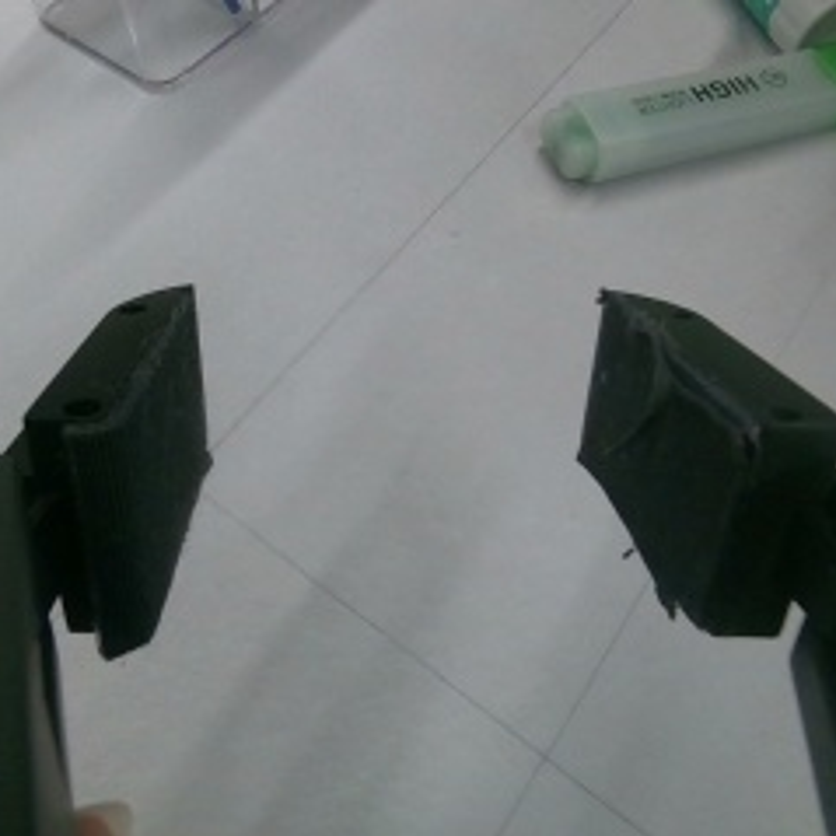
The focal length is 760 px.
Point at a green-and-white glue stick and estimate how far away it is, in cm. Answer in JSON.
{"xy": [631, 131], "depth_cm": 19.6}
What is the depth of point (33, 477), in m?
0.082
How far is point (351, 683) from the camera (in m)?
0.149
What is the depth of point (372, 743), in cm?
14.4
